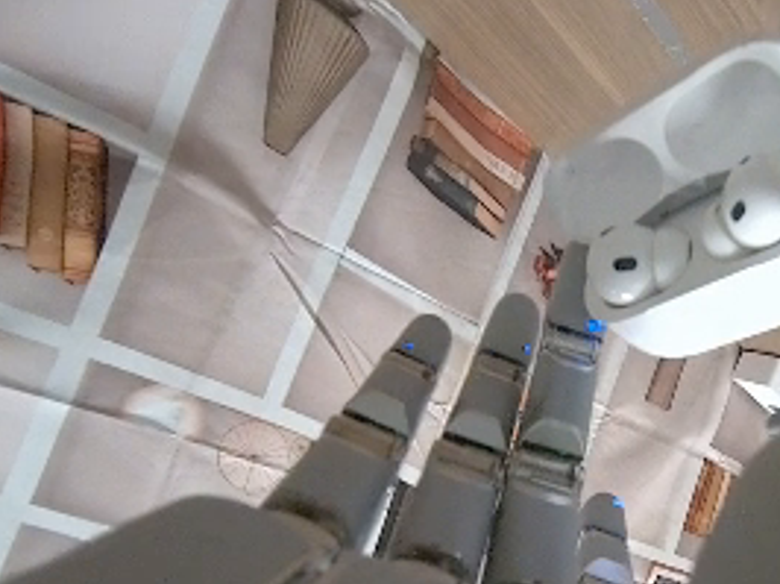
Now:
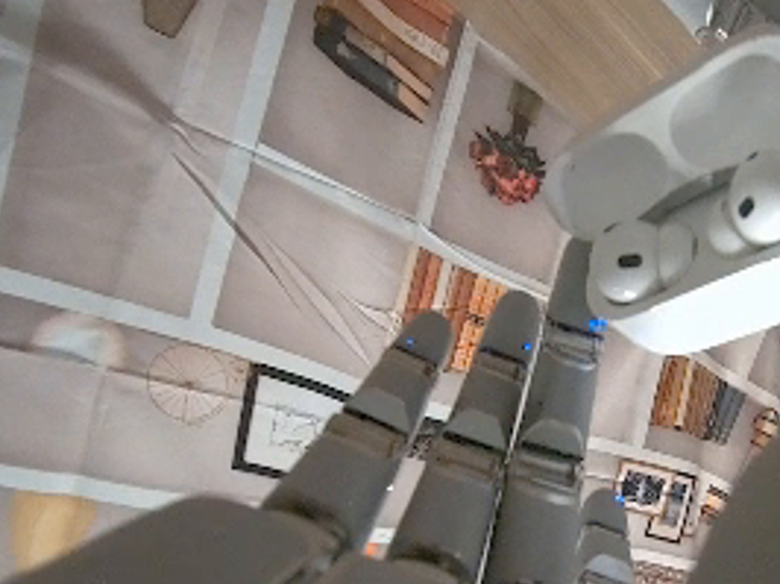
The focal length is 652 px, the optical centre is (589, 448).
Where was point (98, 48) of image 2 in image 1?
[221, 161]
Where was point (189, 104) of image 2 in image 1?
[291, 211]
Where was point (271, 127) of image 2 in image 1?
[359, 235]
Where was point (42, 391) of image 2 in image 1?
[124, 454]
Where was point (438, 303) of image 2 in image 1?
hidden
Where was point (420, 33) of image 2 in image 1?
[501, 162]
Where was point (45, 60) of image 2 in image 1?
[176, 169]
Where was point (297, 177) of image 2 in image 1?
[377, 279]
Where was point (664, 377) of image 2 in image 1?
[700, 485]
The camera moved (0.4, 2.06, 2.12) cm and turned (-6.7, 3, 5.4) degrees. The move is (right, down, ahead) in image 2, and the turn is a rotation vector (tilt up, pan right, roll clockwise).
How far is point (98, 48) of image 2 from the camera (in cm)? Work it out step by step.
Match in image 1: (221, 161)
Lens distortion: small, but non-square pixels can throw off triangulation
Depth by eye ≈ 48.7 cm
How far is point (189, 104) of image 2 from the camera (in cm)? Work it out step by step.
Match in image 1: (291, 211)
Lens distortion: small, but non-square pixels can throw off triangulation
Depth by eye ≈ 52.7 cm
